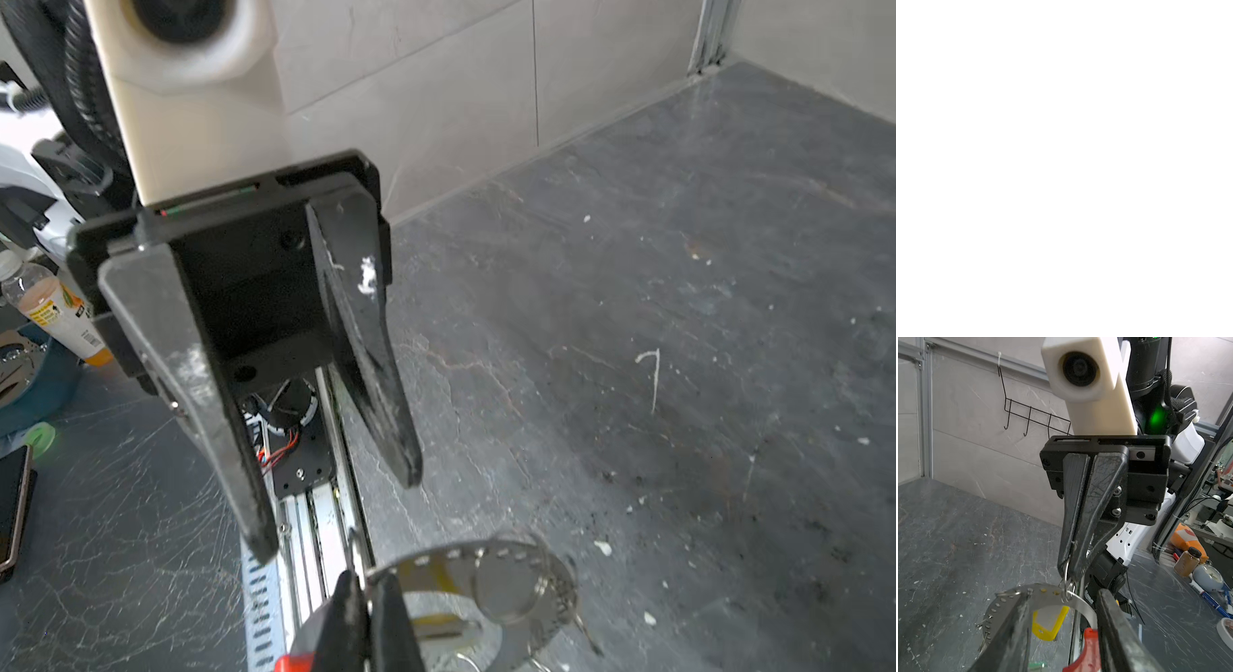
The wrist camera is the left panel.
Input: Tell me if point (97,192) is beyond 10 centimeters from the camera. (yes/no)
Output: yes
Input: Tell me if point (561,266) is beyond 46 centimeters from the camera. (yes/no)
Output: yes
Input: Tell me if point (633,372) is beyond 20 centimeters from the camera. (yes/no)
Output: yes
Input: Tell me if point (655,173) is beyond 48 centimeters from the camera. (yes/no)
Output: yes
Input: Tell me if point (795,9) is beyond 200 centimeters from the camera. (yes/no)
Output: no
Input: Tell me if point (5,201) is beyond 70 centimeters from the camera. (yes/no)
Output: no
